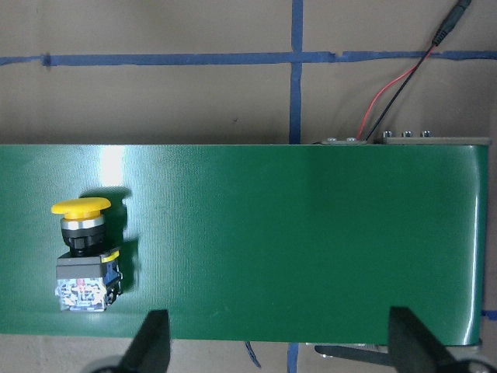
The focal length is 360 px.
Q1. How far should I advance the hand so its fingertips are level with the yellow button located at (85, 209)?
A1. About 10.3 cm

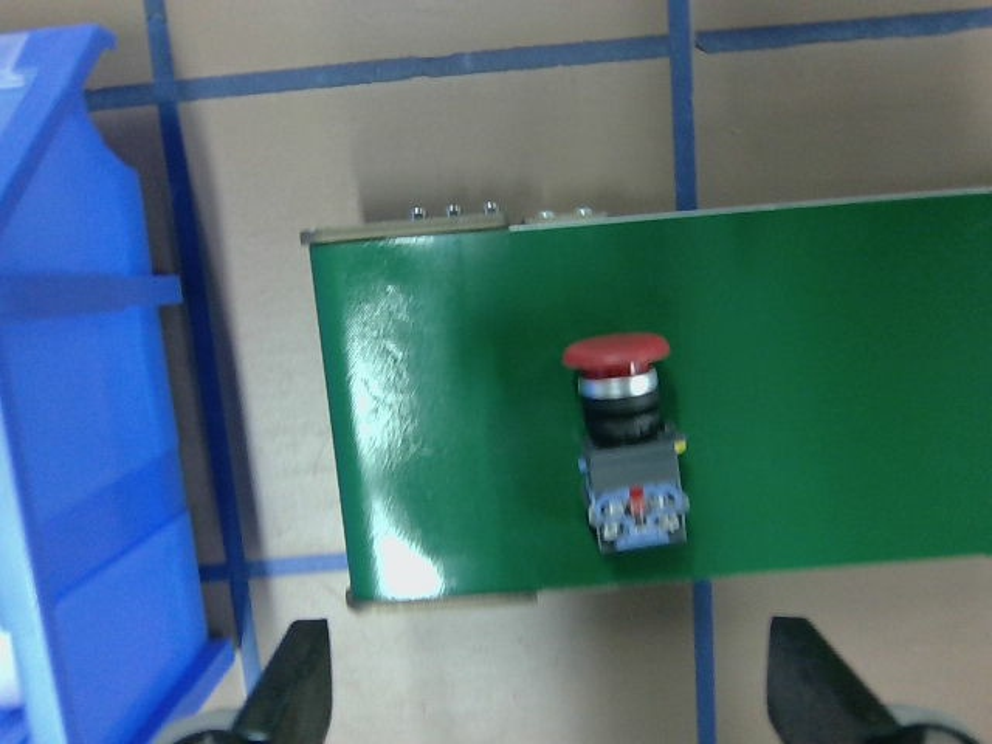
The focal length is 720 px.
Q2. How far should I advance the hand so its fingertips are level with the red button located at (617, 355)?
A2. About 11.6 cm

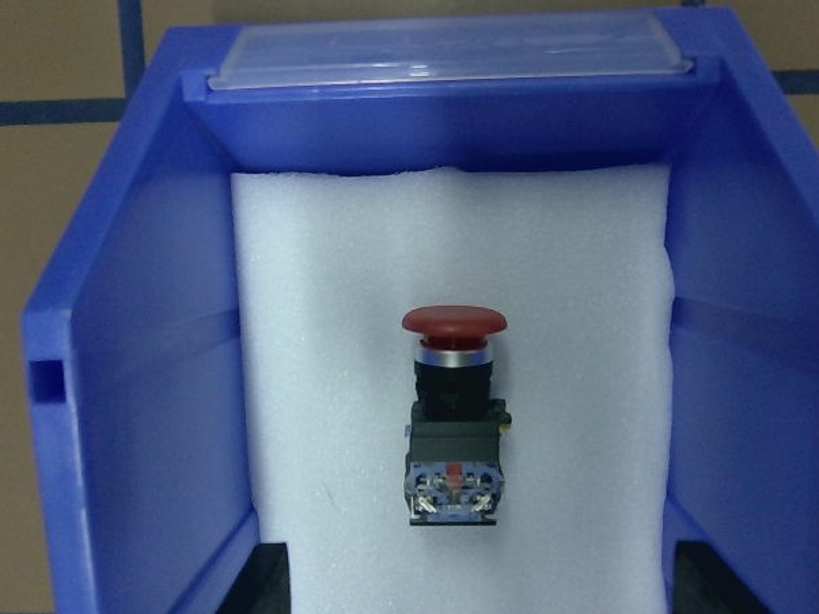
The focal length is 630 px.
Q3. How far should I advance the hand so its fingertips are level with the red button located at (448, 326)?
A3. About 6.5 cm

